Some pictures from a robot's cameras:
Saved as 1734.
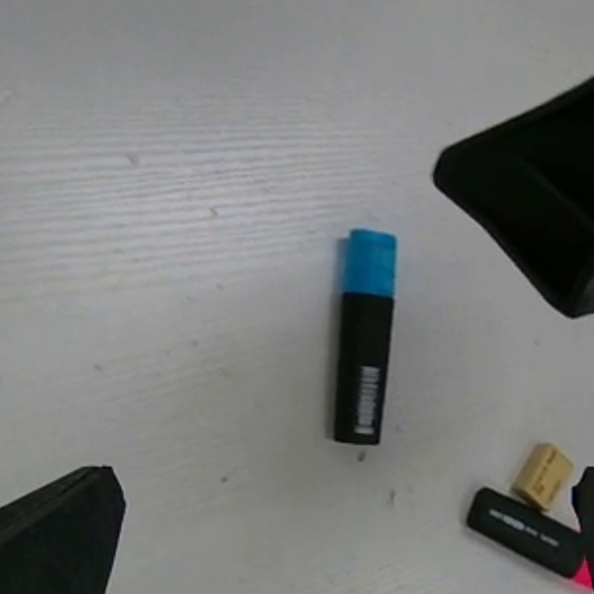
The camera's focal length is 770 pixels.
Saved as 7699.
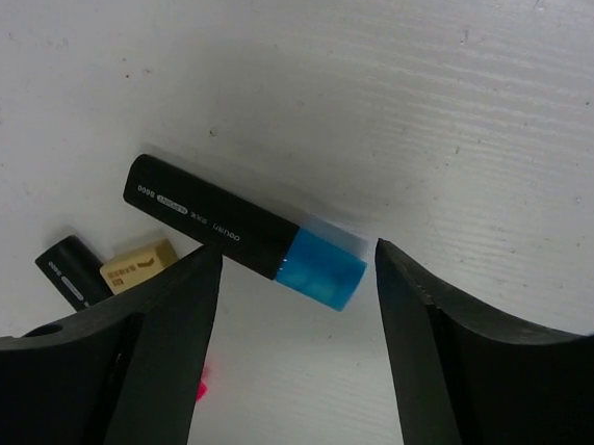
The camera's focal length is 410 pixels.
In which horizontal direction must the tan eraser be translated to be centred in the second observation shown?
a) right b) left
a)
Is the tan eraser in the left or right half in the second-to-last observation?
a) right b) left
a)
